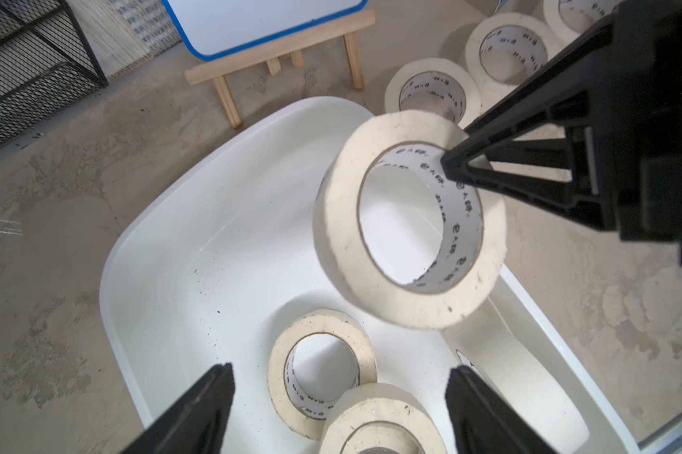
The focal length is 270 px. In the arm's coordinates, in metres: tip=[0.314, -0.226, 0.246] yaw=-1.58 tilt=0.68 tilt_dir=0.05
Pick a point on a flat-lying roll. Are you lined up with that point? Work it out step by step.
Flat-lying roll: at (542, 401)
Going straight down, the gripper lands at: (353, 318)
Offset right in the image ~ 0.145 m
Offset up in the image ~ -0.050 m
Image right, in the arm's axes = (cos(yaw), sin(yaw)) = (cos(-1.58), sin(-1.58)) = (-0.009, -1.000)
Image up, in the arm's axes = (-sin(yaw), cos(yaw)) = (1.000, -0.009)
Move = offset right * image right + offset up * image up = 0.145 * (-0.009, -1.000) + (-0.050) * (1.000, -0.009) = (-0.051, -0.145) m
New position = tip + move = (0.314, -0.226) + (-0.051, -0.145) = (0.263, -0.371) m
Distance to move = sqrt((-0.051)**2 + (-0.145)**2) = 0.154 m
Lined up (within 0.02 m)? 0.154 >= 0.02, so no
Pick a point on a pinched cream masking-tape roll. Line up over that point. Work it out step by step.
Pinched cream masking-tape roll: at (377, 416)
Going straight down, the gripper lands at: (353, 318)
Offset right in the image ~ 0.021 m
Offset up in the image ~ -0.074 m
Image right, in the arm's axes = (cos(yaw), sin(yaw)) = (cos(-1.58), sin(-1.58)) = (-0.009, -1.000)
Image up, in the arm's axes = (-sin(yaw), cos(yaw)) = (1.000, -0.009)
Move = offset right * image right + offset up * image up = 0.021 * (-0.009, -1.000) + (-0.074) * (1.000, -0.009) = (-0.074, -0.020) m
New position = tip + move = (0.314, -0.226) + (-0.074, -0.020) = (0.240, -0.246) m
Distance to move = sqrt((-0.074)**2 + (-0.020)**2) = 0.077 m
Lined up to begin with (within 0.02 m)? 0.077 >= 0.02, so no
